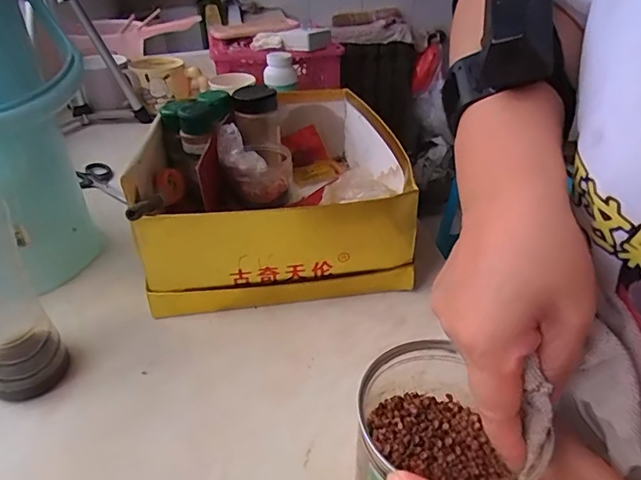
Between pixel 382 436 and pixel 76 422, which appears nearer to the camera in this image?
pixel 382 436

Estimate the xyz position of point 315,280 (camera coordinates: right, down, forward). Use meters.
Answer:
(-0.004, 0.036, 0.429)

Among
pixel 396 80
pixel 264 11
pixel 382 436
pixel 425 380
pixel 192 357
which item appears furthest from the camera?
pixel 396 80

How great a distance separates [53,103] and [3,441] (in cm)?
24.2

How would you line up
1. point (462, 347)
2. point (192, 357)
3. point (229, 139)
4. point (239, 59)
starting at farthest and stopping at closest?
point (239, 59)
point (229, 139)
point (192, 357)
point (462, 347)

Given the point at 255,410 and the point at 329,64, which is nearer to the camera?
the point at 255,410

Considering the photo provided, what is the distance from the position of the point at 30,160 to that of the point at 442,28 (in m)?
1.772

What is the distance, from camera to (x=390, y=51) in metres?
1.824

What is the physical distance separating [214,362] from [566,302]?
26.8cm

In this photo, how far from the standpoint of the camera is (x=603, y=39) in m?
0.219

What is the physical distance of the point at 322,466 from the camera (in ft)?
1.022

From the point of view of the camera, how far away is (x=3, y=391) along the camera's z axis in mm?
343

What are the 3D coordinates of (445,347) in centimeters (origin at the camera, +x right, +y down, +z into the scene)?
(7.8, 6.7, 30.1)

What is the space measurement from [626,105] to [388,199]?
0.205m

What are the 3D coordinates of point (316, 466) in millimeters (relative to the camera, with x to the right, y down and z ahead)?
(-3, 146, 312)

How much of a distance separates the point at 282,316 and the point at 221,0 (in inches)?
56.19

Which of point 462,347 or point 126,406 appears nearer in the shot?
point 462,347

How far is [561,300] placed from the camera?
8.84 inches

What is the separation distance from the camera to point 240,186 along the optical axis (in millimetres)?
549

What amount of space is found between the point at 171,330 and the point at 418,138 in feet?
6.096

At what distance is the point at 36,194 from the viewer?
16.49 inches

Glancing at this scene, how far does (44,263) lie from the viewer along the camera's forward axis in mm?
448

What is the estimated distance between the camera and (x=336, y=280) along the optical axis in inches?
16.93
